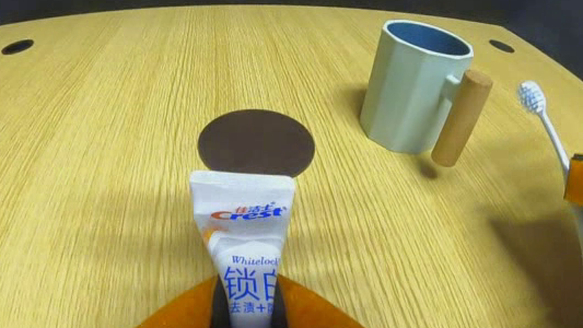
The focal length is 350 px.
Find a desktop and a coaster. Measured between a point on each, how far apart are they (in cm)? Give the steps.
Desktop: pixel (6, 212), depth ≈ 19.9 cm
Coaster: pixel (256, 142), depth ≈ 26.5 cm
Gap in the image plane ≈ 18.5 cm
Depth gap = 26.5 - 19.9 = 6.6 cm
Total distance = √(gap in the image plane² + depth gap²) = √(18.5² + 6.6²) = 19.6 cm
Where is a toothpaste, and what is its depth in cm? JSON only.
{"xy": [244, 238], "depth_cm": 13.7}
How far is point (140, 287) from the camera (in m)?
0.169
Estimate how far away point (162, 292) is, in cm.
16.8
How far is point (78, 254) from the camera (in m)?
0.181
